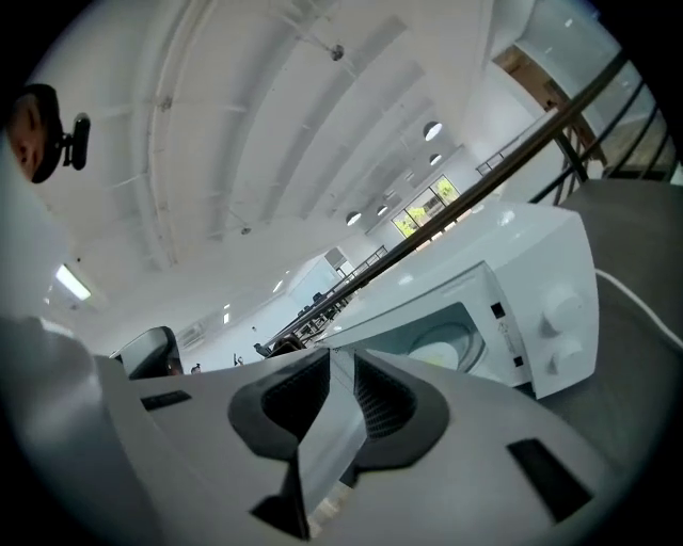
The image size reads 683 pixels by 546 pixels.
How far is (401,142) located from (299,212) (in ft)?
14.374

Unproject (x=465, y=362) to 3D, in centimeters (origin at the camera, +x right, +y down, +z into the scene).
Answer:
(24.0, 17.4, 24.0)

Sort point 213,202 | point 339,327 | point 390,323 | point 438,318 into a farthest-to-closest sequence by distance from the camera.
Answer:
point 213,202 → point 438,318 → point 339,327 → point 390,323

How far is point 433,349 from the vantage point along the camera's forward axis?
1.148 ft

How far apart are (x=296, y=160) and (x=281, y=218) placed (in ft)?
6.674

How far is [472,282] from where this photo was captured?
14.7cm

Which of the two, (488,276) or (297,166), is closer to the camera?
(488,276)

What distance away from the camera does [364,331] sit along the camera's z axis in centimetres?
26.2

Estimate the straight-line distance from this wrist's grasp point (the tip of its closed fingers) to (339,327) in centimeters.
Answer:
21.7

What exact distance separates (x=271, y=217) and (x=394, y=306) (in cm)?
503.2

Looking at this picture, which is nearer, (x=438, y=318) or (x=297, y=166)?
(x=438, y=318)

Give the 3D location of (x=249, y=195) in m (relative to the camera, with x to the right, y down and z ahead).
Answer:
(-2.058, -1.710, 3.136)

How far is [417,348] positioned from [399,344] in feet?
0.194

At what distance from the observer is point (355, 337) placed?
0.280 m

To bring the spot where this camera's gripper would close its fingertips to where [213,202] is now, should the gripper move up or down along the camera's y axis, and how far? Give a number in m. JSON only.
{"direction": "up", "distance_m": 1.431}

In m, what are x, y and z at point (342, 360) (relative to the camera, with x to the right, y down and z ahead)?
(0.002, 0.204, 0.341)

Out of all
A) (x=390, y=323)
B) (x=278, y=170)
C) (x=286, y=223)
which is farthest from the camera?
(x=286, y=223)

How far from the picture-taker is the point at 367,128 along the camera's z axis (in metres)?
3.373

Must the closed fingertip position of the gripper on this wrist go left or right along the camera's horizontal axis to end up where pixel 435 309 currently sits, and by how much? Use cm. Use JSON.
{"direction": "right", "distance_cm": 12.5}

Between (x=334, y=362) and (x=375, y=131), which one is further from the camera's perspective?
(x=375, y=131)

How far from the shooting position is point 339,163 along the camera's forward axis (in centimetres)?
414.4

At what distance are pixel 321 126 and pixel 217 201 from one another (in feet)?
8.653

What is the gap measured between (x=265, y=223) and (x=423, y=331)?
502.8 cm

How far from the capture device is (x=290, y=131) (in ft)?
8.174

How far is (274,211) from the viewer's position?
431.9cm

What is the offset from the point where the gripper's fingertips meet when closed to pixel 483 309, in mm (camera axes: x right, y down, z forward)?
(173, -9, 42)

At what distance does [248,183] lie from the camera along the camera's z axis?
2.896 m
